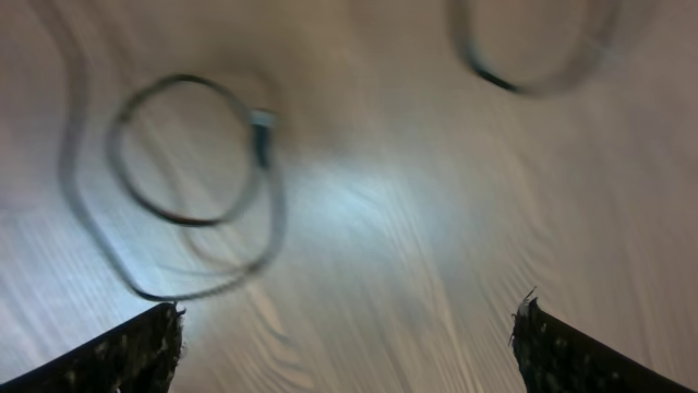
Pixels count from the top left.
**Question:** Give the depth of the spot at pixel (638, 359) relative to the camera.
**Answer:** Depth: 43.2 centimeters.

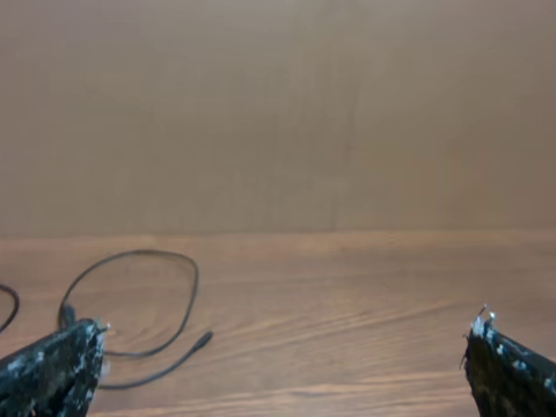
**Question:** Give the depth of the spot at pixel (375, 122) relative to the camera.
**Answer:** Depth: 73.1 centimeters.

